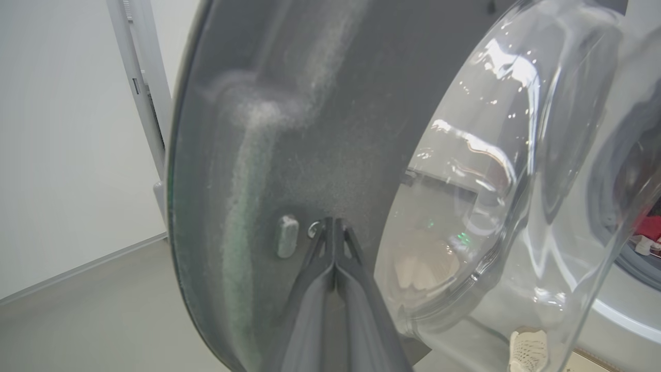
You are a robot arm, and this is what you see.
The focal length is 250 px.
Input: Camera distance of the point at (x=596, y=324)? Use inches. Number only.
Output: 14.9
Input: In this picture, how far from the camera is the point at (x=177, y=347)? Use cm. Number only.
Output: 43.4
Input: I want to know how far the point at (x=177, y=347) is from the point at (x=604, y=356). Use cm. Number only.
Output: 73.1
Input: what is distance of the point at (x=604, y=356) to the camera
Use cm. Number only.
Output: 38.6
